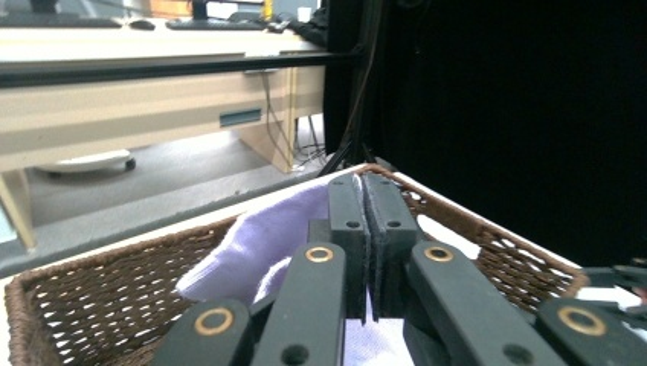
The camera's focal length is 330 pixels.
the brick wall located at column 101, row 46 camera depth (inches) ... brick wall not found
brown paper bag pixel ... not in view
